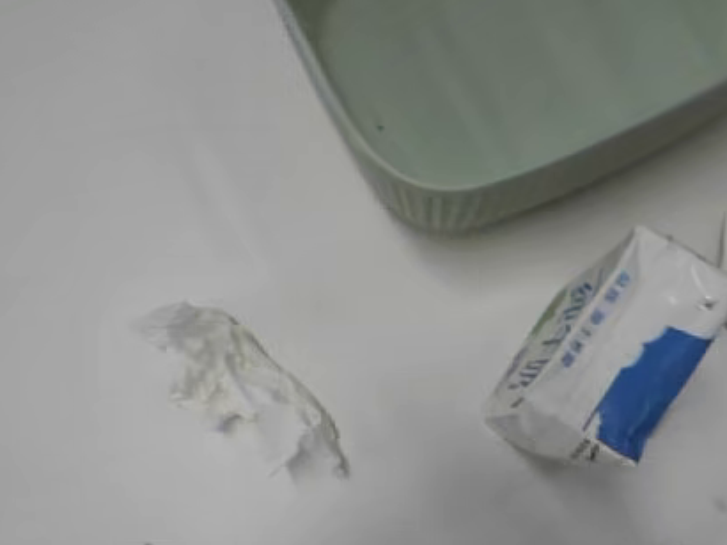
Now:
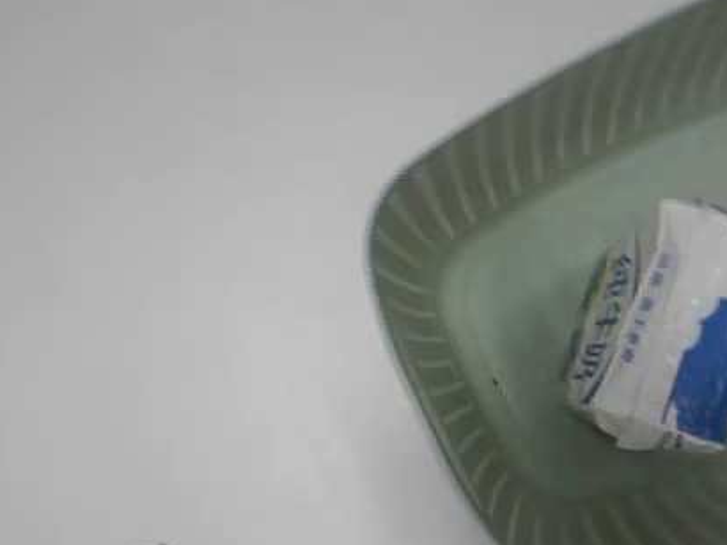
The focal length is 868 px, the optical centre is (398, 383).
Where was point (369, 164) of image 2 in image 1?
out of view
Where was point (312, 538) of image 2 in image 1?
[187, 226]
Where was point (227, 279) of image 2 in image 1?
out of view
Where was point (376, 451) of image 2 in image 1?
[247, 138]
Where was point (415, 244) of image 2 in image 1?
out of view
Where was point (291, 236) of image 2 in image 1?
out of view
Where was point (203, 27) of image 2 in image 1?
out of view
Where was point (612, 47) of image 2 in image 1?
out of view
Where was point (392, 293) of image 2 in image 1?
out of view
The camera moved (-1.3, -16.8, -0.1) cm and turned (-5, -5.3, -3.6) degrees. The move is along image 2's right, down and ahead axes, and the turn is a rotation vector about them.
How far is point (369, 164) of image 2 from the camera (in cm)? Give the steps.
Same point in image 1: out of view, so can't triangulate
Depth by eye ≈ 37.1 cm
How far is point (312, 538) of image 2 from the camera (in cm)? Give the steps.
Same point in image 1: (187, 226)
Lens distortion: small
With the camera's turn undone = (187, 226) rotated by (5, 5.3, 3.6) degrees = (280, 139)
Disparity in y = 139 - 538 = -399 px
Pixels from centre = 139 - 383 = -244 px
Depth = (focal length * move down - pixels from centre * move ahead) / disparity = (868 * (-16.8) - (-244) * (-0.1)) / (-399) = (-14582.4 - 24.4) / (-399) = -14606.8 / (-399) = 36.6 cm
